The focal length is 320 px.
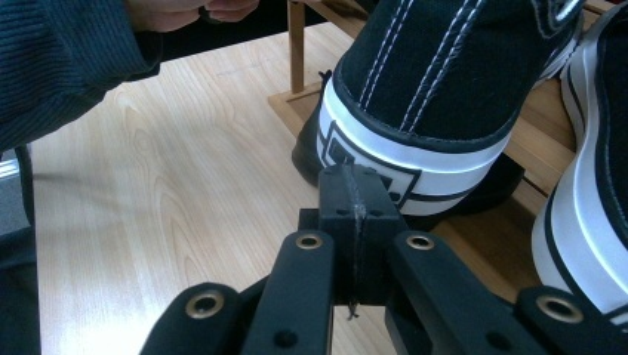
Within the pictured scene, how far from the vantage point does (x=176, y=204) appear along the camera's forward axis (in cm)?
35.8

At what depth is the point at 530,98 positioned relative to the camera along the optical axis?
193 millimetres

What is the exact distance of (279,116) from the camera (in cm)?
45.4

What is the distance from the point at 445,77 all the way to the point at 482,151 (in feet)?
0.124

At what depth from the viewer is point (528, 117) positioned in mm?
180

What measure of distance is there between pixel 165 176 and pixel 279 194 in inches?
5.49

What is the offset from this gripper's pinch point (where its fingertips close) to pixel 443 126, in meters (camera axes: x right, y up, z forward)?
(0.047, 0.028, 0.026)

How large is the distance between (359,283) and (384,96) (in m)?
0.087

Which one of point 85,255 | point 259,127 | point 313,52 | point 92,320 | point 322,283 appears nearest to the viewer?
point 322,283

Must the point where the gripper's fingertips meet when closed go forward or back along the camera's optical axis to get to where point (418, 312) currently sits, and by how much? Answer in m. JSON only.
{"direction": "back", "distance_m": 0.051}

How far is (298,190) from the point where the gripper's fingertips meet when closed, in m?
0.266

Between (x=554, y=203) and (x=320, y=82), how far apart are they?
0.427 metres

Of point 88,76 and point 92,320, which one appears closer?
point 88,76

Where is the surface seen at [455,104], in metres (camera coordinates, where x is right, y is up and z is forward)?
(0.059, 0.031, 0.134)

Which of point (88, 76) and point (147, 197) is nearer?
point (88, 76)

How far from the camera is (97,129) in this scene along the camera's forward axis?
0.430m

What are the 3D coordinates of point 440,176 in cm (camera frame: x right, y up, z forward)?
(5.6, 0.0, 14.3)

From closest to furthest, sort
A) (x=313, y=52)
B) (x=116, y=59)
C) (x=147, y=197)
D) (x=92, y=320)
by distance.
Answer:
(x=116, y=59) → (x=92, y=320) → (x=147, y=197) → (x=313, y=52)

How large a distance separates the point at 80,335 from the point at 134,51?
0.238 metres

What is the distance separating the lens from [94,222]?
1.117ft

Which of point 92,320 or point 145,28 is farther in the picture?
point 92,320

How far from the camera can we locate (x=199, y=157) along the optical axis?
15.92 inches

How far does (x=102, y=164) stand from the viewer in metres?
0.391

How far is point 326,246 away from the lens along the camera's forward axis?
0.238 feet

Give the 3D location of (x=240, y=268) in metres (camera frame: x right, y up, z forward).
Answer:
(-0.071, -0.089, 0.313)

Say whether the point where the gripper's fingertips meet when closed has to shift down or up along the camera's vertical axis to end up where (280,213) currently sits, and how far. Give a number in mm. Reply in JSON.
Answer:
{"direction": "down", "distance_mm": 34}

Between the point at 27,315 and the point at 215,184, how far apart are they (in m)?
0.215
